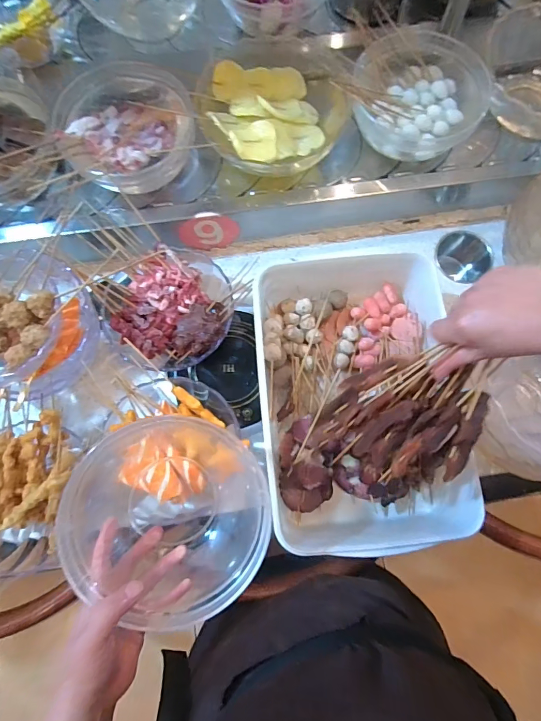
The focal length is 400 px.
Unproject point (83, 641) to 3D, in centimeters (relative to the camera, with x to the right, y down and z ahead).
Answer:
(-17.0, 25.5, 35.5)

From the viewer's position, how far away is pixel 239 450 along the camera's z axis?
0.53 meters

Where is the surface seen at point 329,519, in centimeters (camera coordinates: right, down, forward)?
(8.5, 22.8, 56.3)

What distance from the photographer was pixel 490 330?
1.102ft

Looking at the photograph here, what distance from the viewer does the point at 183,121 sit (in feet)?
1.96

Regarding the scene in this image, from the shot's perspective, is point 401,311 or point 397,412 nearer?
point 397,412

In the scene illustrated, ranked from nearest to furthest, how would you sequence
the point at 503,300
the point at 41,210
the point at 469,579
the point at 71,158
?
the point at 503,300 < the point at 71,158 < the point at 41,210 < the point at 469,579

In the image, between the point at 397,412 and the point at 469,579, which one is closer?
the point at 397,412

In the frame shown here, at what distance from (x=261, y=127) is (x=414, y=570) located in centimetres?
124.1

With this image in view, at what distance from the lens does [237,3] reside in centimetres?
68.1

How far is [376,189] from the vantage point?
637 mm

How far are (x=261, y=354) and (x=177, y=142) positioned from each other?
34.4 centimetres

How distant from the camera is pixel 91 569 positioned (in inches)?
16.12

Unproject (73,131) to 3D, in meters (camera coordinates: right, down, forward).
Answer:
(-0.278, -0.323, 0.565)

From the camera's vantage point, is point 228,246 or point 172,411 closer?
point 172,411

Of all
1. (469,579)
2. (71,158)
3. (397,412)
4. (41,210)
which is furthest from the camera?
(469,579)

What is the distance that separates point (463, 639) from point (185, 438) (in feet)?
3.59

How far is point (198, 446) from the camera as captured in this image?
1.722ft

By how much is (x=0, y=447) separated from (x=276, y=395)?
0.40 metres

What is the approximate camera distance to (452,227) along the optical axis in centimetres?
69.8

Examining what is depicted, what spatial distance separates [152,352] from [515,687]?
135.3 cm

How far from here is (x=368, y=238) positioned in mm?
696

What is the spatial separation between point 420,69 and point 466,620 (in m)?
1.31
